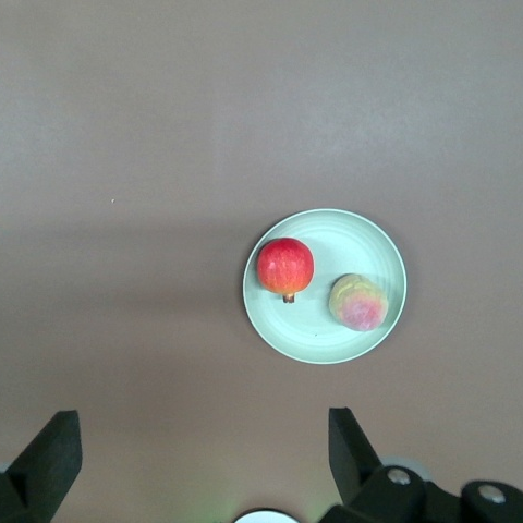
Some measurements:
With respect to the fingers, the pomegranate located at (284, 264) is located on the right.
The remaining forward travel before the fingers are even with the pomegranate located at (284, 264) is 38.9 cm.
